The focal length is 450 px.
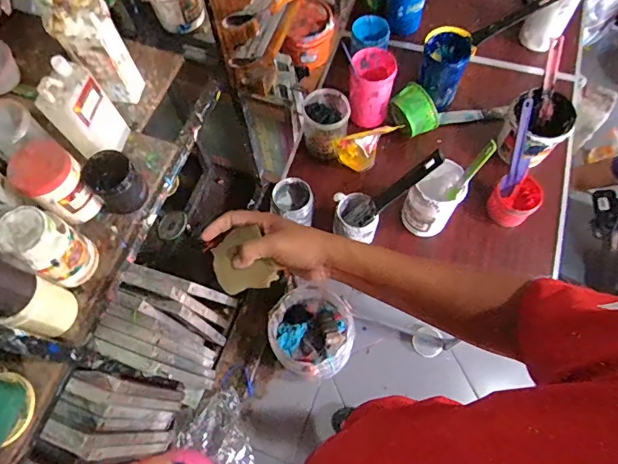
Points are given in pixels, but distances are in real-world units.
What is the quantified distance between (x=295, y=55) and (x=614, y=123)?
1.30 meters

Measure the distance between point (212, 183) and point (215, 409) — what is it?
77.0 centimetres

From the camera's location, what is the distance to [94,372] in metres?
0.90

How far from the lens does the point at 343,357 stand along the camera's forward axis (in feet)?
4.19

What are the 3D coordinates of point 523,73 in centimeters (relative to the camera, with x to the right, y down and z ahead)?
(51.9, -38.3, 108.1)

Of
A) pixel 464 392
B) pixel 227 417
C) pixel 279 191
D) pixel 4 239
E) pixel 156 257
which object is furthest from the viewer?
pixel 156 257

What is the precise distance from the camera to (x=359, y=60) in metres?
0.96

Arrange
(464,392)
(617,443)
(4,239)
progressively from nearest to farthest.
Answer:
(617,443)
(4,239)
(464,392)

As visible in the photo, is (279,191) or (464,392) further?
(464,392)

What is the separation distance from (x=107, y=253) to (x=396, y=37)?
889 millimetres

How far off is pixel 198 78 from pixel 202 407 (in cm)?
92.9

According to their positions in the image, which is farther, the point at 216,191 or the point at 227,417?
the point at 216,191

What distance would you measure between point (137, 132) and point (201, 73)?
0.36 meters

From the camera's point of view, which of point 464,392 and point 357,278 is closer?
point 357,278

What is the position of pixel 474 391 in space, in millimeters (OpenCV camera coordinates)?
(523, 506, 1418)

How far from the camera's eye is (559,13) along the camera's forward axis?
3.362 ft

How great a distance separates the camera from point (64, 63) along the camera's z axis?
0.75 m

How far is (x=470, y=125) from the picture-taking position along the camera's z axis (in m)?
1.00

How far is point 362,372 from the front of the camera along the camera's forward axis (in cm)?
148.0

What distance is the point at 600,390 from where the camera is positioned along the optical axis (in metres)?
0.42

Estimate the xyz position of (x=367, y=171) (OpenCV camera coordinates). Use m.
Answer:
(0.129, -0.133, 0.983)

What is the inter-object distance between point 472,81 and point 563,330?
87.6 centimetres

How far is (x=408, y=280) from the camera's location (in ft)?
1.54
